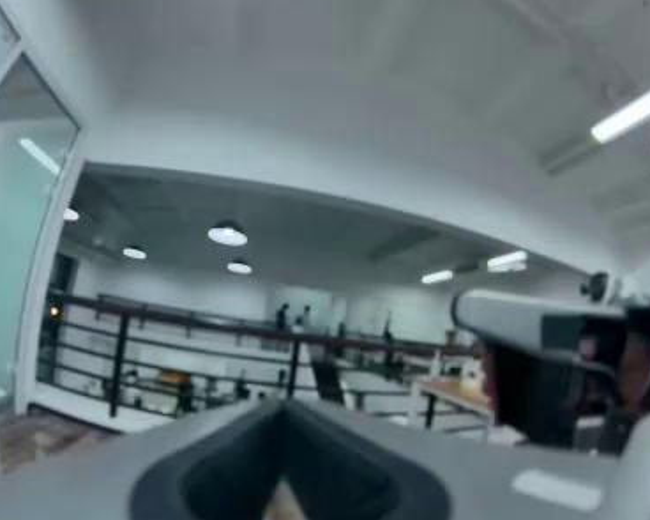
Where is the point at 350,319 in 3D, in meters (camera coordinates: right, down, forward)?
(0.653, 1.462, 6.543)

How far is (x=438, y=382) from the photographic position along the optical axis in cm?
199.2

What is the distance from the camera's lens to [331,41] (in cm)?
222.2

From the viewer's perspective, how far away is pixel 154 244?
578.8 cm

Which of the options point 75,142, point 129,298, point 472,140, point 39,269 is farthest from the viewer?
point 129,298

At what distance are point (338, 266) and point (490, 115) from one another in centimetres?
472.2

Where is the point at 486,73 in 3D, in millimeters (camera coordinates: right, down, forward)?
(1770, -1945, 2355)

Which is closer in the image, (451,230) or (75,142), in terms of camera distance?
(75,142)

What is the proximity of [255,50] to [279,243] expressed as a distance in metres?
4.661

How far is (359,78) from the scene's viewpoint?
2564mm

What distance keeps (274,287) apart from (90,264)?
4861 millimetres

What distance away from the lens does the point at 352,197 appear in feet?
7.157

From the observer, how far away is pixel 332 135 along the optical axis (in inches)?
90.09

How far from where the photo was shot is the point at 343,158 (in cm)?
225.4

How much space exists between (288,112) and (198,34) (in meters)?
1.243

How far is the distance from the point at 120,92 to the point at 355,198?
95.99 inches

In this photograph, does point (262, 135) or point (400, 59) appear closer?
point (262, 135)

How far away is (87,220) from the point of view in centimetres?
367.2

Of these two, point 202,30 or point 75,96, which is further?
point 202,30

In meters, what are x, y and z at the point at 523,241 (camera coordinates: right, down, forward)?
(2.246, -0.217, 2.738)

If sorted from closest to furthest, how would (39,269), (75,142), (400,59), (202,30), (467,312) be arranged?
(467,312), (39,269), (75,142), (202,30), (400,59)

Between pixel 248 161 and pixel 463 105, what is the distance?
8.644 feet

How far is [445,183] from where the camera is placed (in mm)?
2548
